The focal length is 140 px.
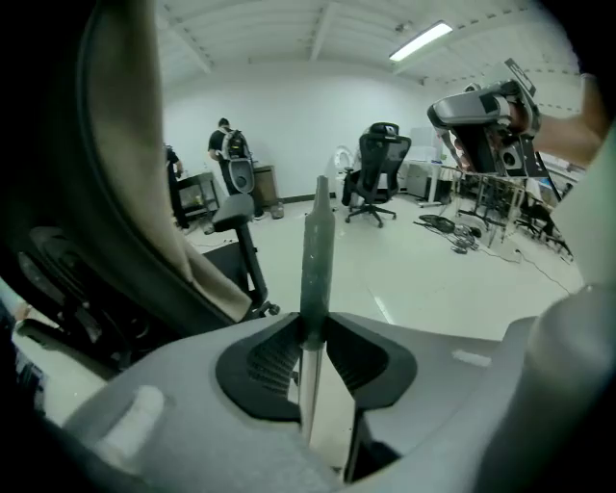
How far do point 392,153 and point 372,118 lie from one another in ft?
5.839

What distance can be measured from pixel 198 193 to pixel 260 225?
4.832 feet

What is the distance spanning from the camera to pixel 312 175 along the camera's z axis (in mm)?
2565

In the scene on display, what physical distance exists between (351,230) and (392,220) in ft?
2.046

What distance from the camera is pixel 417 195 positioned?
2.711m

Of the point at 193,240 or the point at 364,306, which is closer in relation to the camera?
the point at 364,306

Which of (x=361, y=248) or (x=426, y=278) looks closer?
(x=426, y=278)

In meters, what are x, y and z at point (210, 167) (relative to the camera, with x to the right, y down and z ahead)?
(-1.795, -1.381, 2.130)

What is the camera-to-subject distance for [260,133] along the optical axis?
6.700 feet

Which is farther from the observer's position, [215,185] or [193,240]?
[215,185]

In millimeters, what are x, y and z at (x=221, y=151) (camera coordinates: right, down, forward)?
(-1105, -1153, 1472)

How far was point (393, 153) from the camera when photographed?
1.197 metres

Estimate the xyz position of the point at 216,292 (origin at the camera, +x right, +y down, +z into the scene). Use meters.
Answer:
(-0.160, 0.083, 0.216)

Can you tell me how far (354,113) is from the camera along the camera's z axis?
6.743 feet

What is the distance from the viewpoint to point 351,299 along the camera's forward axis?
2.665 feet

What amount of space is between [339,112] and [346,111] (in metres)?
0.132

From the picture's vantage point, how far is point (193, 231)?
1991 mm

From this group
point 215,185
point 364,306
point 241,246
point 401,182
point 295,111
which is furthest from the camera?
point 401,182

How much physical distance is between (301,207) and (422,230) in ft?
5.954

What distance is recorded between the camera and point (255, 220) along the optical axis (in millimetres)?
2098

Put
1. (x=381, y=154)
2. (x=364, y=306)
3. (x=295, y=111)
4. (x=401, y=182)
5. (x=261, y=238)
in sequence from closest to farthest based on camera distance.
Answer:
(x=364, y=306) → (x=381, y=154) → (x=261, y=238) → (x=295, y=111) → (x=401, y=182)

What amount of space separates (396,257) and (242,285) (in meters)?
1.150

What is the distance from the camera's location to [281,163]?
7.755 ft
